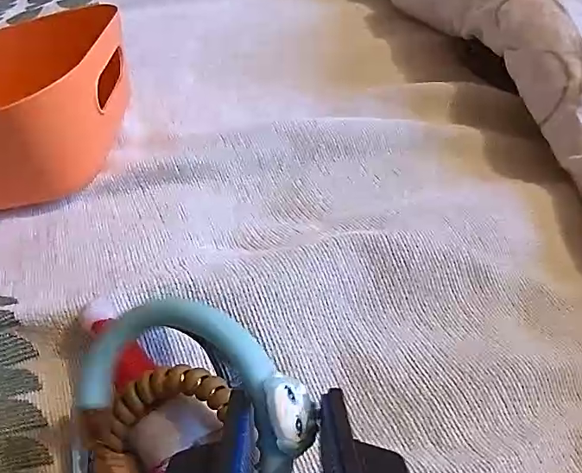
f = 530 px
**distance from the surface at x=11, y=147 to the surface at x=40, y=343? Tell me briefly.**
10.2 cm

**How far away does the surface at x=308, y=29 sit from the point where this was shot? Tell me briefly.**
It's roughly 45.2 cm from the lens.

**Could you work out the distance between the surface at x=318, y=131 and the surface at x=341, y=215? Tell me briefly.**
Somewhere around 6.8 cm.

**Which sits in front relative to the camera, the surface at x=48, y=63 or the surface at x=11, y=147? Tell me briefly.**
The surface at x=11, y=147.

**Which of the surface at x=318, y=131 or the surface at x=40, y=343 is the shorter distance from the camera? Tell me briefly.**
The nearer one is the surface at x=40, y=343.

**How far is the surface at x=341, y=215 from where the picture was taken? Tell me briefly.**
25.6 cm.

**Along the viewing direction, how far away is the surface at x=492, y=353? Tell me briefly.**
20.1 cm.

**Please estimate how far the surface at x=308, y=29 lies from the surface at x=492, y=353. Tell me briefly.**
That's roughly 34.7 cm.

